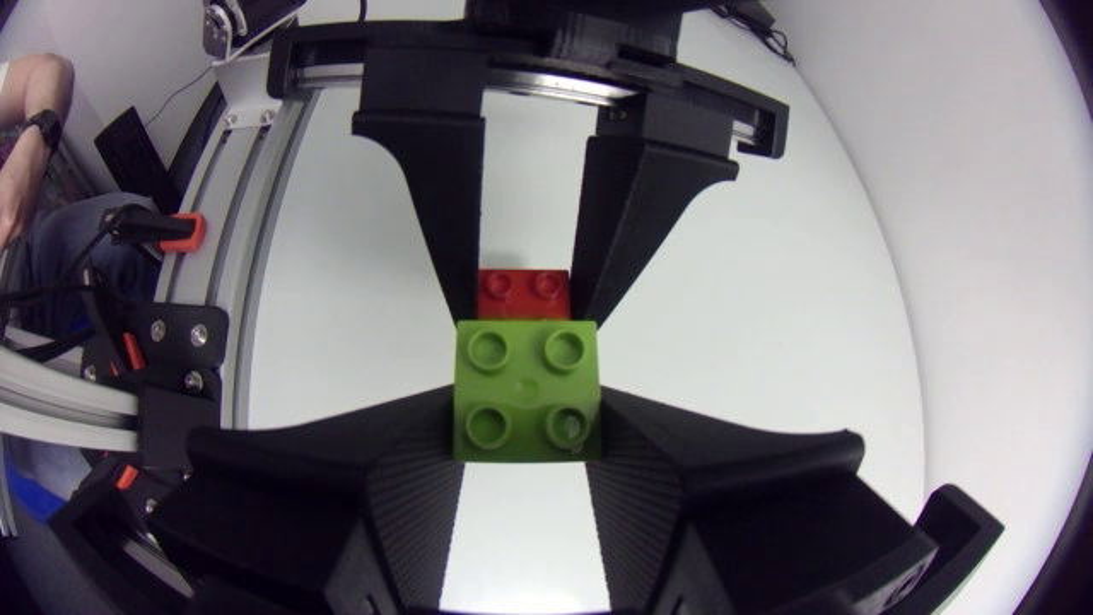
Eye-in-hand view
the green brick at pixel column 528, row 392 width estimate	3 centimeters.
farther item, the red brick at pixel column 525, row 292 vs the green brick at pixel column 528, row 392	The red brick.
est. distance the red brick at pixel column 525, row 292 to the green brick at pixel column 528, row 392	5 centimeters.
